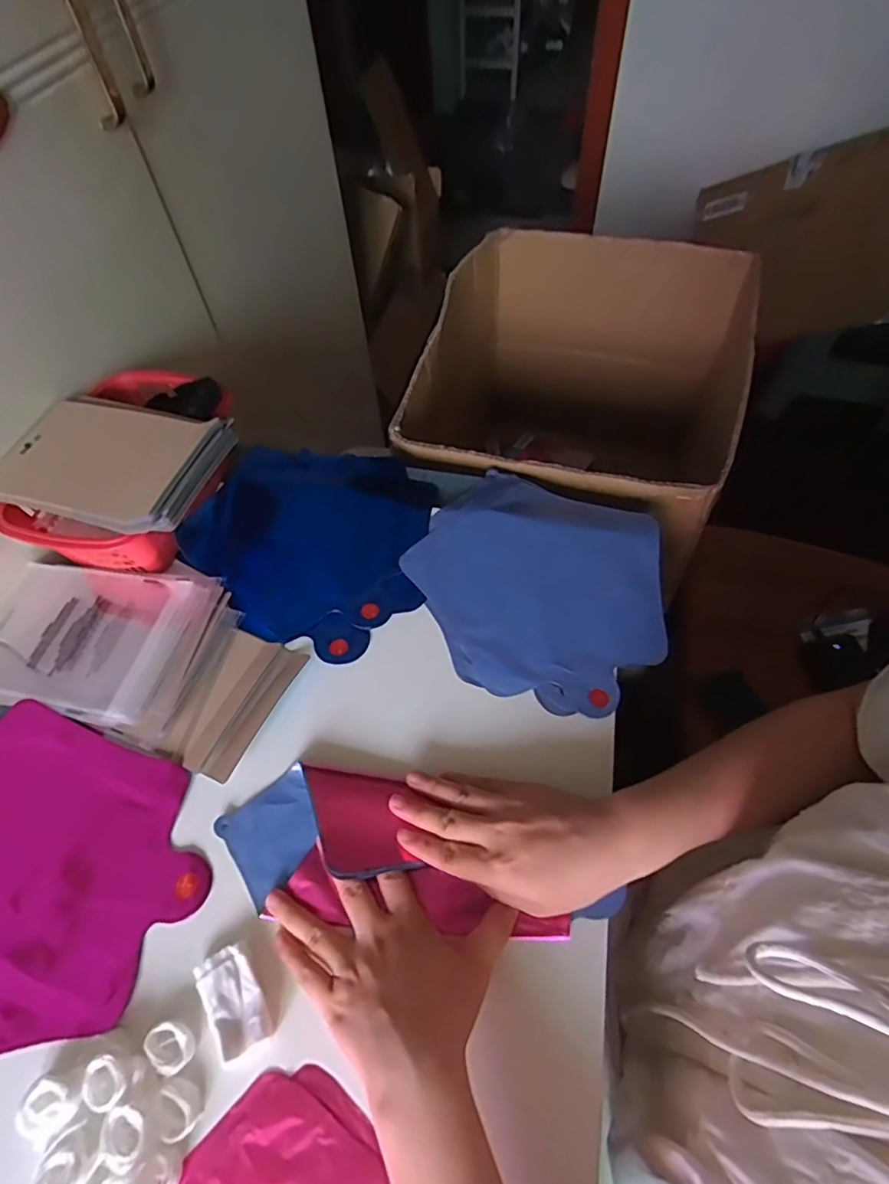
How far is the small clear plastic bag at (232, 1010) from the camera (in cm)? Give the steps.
Edge pixels: (213, 954), (251, 1047)
Actual span ≈ 6.1 cm
Span in the image = √((251 - 213)² + (1047 - 954)²) = 100 px
Focal length ≈ 560 px
Depth = focal length · actual span / span in the image = 560 · 6.1 / 100 = 34.2 cm
